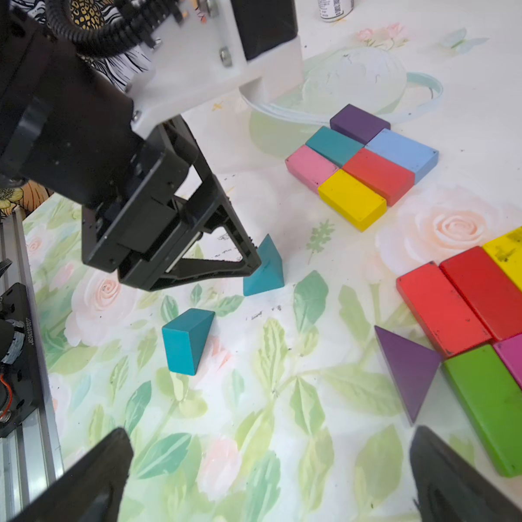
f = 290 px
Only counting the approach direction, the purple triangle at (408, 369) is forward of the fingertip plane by 2.8 in.
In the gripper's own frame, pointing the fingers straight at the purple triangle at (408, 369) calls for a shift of 3.2 in to the right and 1.5 in down.
